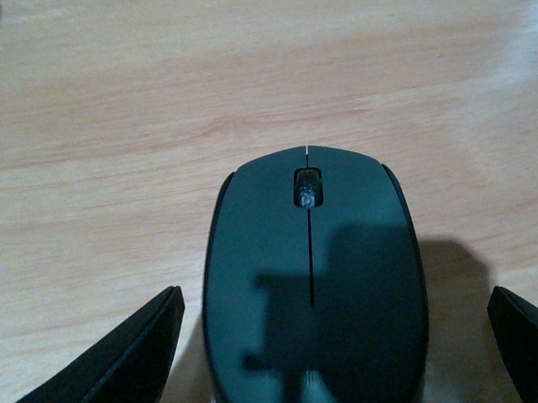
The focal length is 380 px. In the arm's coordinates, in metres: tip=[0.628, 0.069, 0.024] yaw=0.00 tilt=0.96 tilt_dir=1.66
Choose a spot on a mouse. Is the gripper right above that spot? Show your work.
Mouse: pixel (316, 311)
Going straight down, the gripper lands at: (325, 298)
Offset right in the picture ≈ -0.002 m
Offset up in the picture ≈ -0.006 m
Picture right, in the arm's axes = (cos(yaw), sin(yaw)) = (cos(0.00), sin(0.00)) = (1.000, 0.000)
Picture up, in the arm's axes = (-sin(yaw), cos(yaw)) = (0.000, 1.000)
Move = offset right × picture right + offset up × picture up = -0.002 × (1.000, 0.000) + (-0.006) × (0.000, 1.000) = (-0.002, -0.006) m
Goal = tip + move = (0.628, 0.069) + (-0.002, -0.006) = (0.626, 0.063) m
Distance to move = √((-0.002)² + (-0.006)²) = 0.006 m
Lined up (within 0.02 m)? 0.006 < 0.02, so yes
